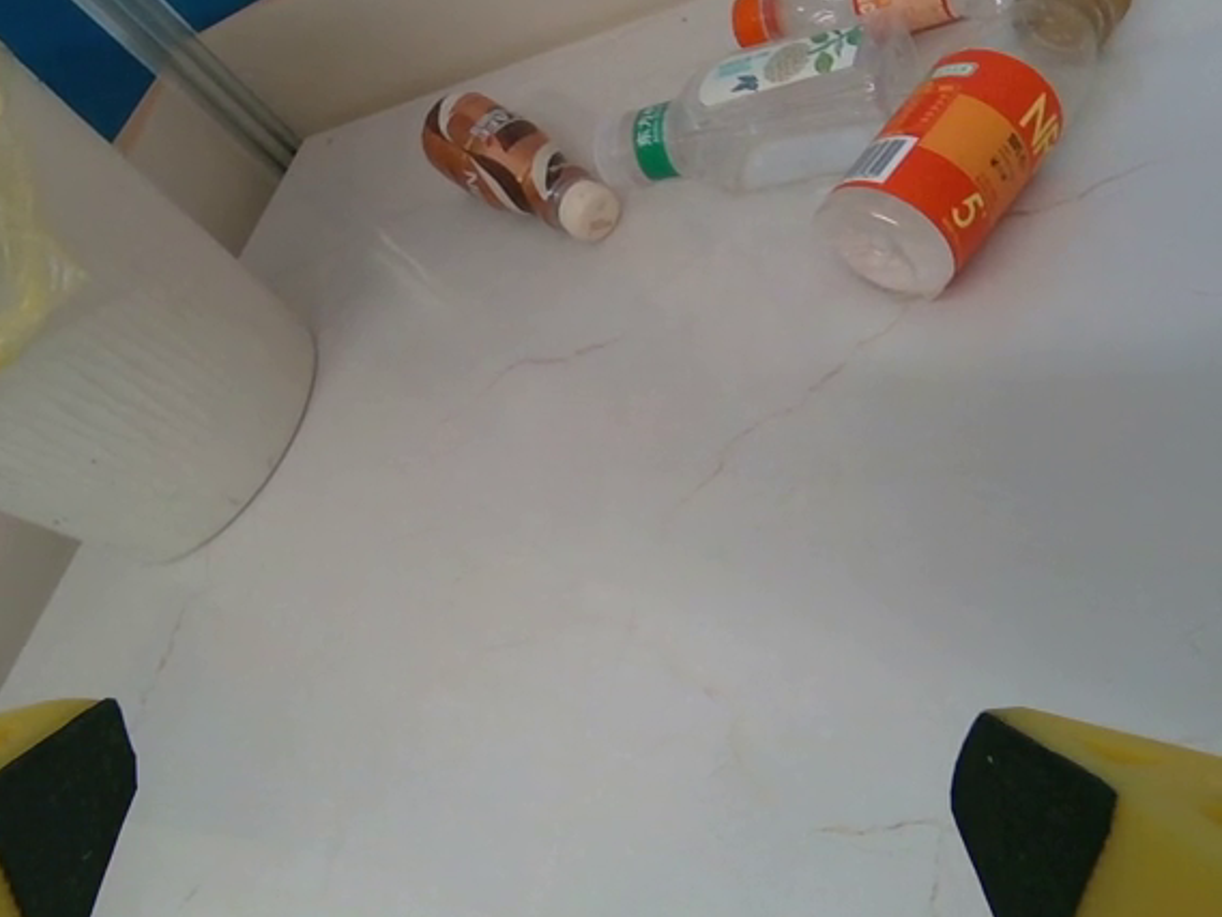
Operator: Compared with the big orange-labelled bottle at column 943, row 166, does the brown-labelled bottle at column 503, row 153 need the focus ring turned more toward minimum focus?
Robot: no
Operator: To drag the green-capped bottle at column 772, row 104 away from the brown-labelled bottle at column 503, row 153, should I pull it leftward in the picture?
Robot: no
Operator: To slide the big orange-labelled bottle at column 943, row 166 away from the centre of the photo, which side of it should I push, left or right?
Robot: left
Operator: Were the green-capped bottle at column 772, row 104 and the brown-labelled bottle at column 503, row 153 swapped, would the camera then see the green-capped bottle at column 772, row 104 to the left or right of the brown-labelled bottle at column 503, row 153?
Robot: left
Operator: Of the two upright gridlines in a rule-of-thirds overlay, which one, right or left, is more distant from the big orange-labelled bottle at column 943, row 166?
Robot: left
